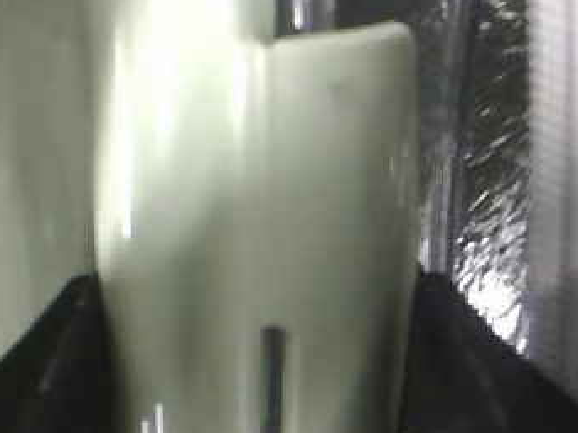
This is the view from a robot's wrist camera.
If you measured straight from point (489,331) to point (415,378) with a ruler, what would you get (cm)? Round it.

1

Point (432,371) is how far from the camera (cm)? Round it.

10

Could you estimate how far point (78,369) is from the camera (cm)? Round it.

9

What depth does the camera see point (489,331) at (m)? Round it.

0.10

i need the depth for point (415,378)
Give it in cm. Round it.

11

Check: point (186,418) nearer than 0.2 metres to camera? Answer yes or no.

Yes

